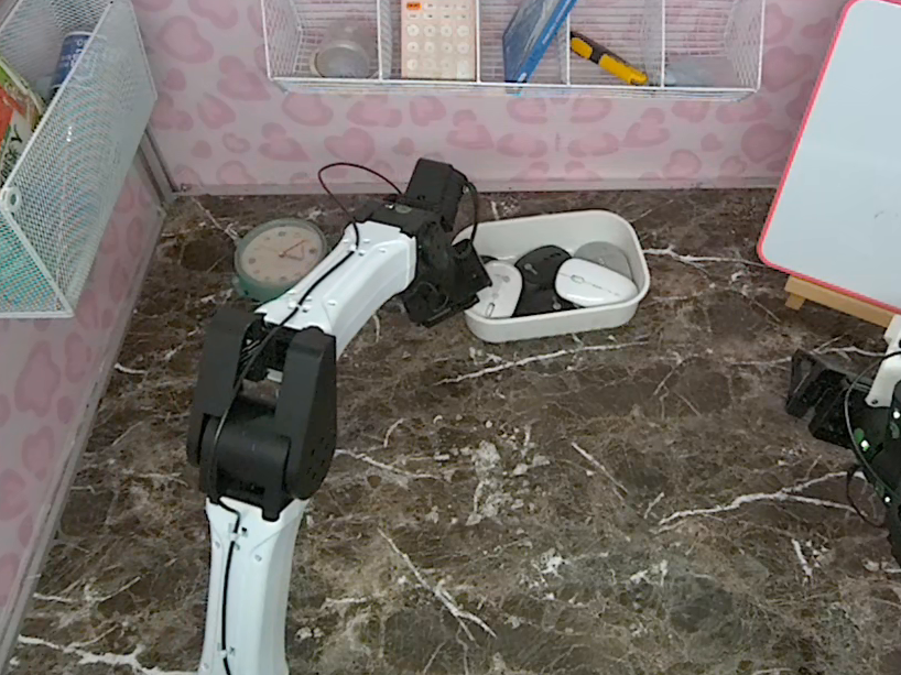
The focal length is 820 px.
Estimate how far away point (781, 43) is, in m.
1.09
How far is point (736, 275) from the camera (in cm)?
112.5
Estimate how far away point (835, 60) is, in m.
0.95
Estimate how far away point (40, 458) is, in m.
0.99
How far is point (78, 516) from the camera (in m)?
0.92
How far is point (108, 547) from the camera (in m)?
0.90
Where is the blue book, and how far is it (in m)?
(547, 3), 0.907 m
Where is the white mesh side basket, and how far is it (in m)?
(32, 249), 0.744 m
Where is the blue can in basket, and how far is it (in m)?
(72, 42), 0.895 m
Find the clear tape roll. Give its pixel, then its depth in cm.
(337, 58), 99.6 cm
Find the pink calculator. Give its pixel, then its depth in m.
(437, 6), 0.962 m
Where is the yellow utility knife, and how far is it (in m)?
(606, 61), 0.991 m
